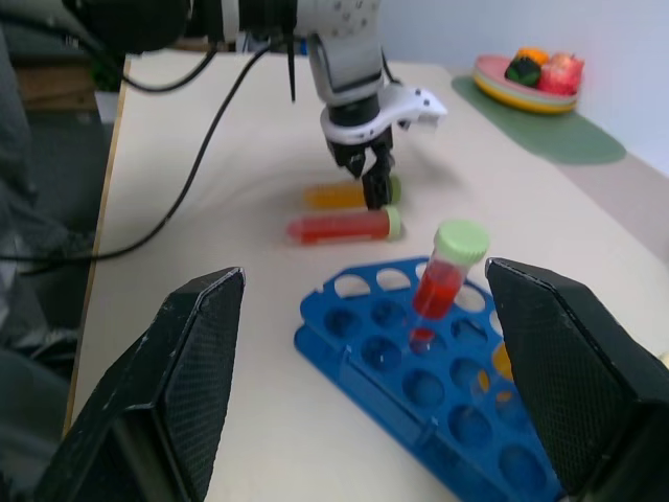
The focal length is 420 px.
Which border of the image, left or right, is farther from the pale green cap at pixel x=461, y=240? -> left
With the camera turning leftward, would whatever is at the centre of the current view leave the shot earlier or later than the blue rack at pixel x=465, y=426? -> later
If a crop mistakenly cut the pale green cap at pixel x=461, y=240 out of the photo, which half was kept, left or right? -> left
